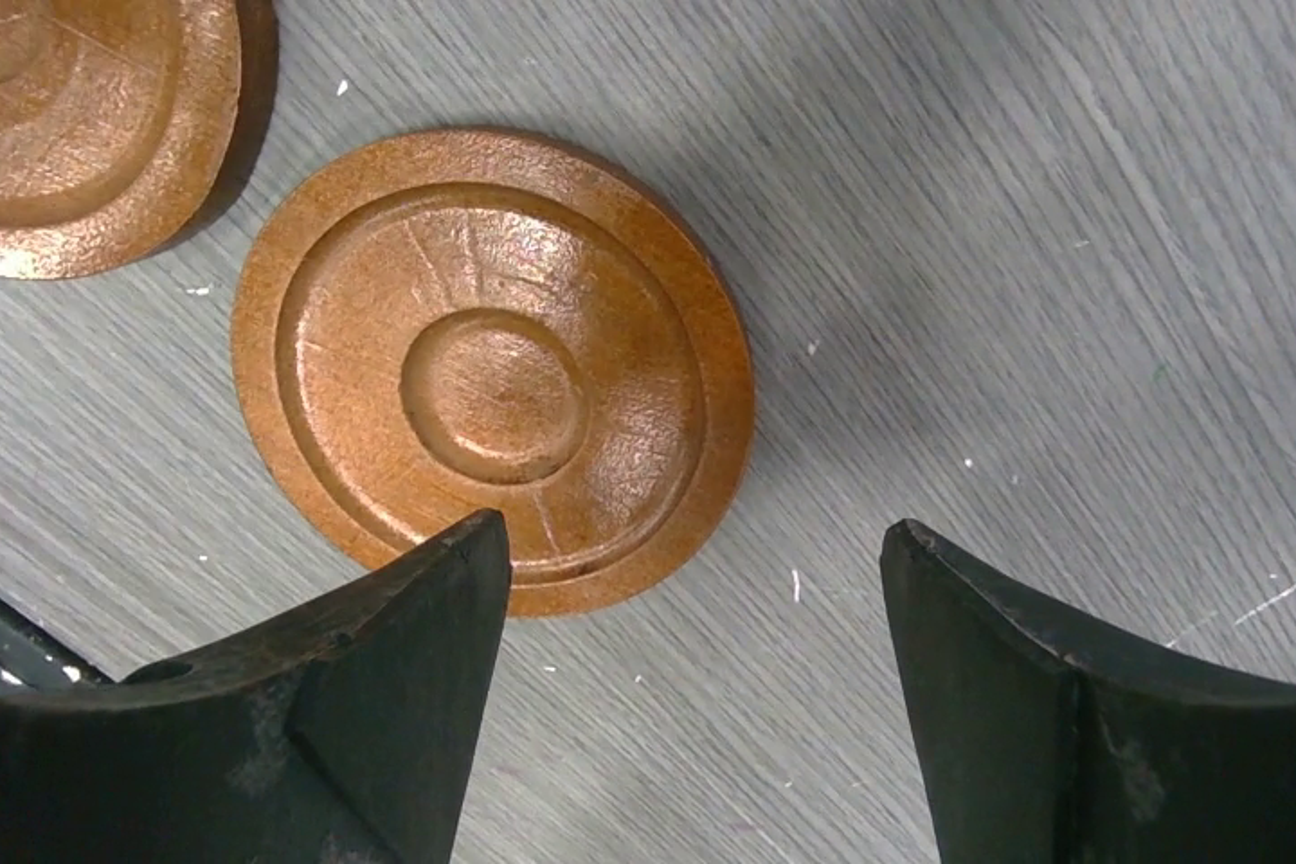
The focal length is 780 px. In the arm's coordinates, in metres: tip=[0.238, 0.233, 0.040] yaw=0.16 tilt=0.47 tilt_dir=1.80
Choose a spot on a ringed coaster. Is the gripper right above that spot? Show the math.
Ringed coaster: pixel (492, 355)
Spot straight below the gripper: (698, 485)
Offset right in the picture ≈ -0.043 m
Offset up in the picture ≈ 0.027 m
Picture right, in the arm's axes = (cos(yaw), sin(yaw)) = (cos(0.16), sin(0.16)) = (0.987, 0.159)
Picture up, in the arm's axes = (-sin(yaw), cos(yaw)) = (-0.159, 0.987)
Move = offset right * picture right + offset up * picture up = -0.043 * (0.987, 0.159) + 0.027 * (-0.159, 0.987) = (-0.047, 0.020) m
Goal = tip + move = (0.238, 0.233) + (-0.047, 0.020) = (0.191, 0.253) m
Distance to move = sqrt((-0.047)^2 + 0.020^2) = 0.051 m
Lined up (within 0.02 m)? 0.051 >= 0.02, so no
